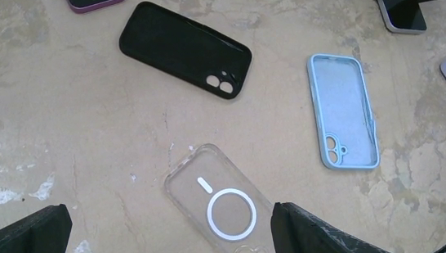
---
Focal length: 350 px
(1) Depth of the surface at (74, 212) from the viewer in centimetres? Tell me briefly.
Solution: Around 32.3 cm.
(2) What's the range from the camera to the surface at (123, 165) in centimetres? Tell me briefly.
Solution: 35.3 cm.
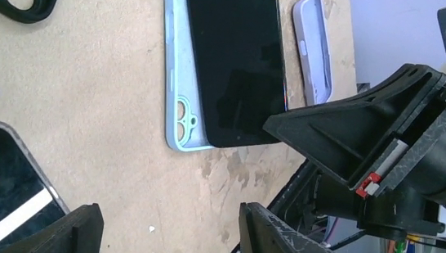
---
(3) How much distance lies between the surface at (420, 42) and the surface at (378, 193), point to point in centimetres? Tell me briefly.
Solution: Looks like 46.7 cm.
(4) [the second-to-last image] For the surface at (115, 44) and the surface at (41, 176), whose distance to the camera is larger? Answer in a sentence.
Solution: The surface at (115, 44) is further away.
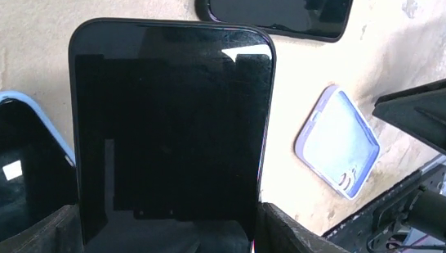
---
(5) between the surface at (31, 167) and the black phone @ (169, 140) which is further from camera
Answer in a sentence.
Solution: The surface at (31, 167) is more distant.
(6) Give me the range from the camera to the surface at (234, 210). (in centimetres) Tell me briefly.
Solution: Roughly 14.0 cm from the viewpoint.
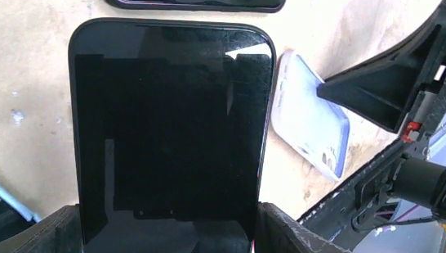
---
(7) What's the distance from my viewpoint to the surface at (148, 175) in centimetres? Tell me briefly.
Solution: Maybe 12.9 cm.
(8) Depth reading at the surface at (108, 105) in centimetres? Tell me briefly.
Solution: Approximately 12.0 cm.
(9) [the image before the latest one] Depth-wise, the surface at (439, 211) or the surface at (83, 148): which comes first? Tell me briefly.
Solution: The surface at (83, 148), I think.
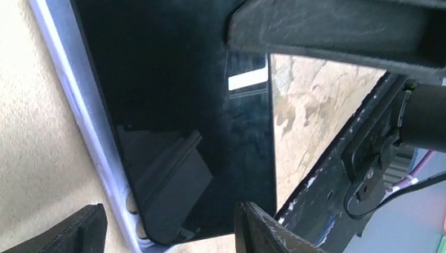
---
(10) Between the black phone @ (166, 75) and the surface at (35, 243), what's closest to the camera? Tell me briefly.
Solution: the surface at (35, 243)
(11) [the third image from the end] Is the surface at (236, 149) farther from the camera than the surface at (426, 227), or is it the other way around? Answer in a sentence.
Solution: My answer is the surface at (426, 227).
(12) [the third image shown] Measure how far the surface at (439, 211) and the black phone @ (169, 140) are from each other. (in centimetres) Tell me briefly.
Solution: About 51.5 cm.
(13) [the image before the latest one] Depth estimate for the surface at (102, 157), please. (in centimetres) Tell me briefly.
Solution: 12.5 cm or so.
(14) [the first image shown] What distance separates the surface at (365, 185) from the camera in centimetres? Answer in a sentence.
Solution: Its depth is about 43.6 cm.
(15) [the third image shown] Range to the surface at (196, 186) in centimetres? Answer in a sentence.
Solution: It's roughly 13.5 cm from the lens.
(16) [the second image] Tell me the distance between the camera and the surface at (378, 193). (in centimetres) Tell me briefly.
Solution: Somewhere near 26.3 cm.
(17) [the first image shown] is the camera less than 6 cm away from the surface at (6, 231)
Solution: no
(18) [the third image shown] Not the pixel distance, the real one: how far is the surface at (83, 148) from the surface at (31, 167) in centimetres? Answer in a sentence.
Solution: I get 6.8 cm.
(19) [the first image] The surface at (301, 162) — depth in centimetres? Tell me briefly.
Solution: Maybe 42.0 cm.
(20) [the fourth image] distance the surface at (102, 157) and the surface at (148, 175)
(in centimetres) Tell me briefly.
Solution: Around 1.8 cm, point to point.
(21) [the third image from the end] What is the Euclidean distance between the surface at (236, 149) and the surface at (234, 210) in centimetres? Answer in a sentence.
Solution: That's roughly 2.6 cm.
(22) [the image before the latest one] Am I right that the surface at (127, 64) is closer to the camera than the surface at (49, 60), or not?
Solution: yes
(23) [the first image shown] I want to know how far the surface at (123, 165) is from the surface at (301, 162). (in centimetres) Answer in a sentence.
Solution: I get 20.6 cm.
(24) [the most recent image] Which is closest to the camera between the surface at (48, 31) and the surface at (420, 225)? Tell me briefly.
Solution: Closer: the surface at (48, 31)
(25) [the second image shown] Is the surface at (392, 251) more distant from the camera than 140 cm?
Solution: no
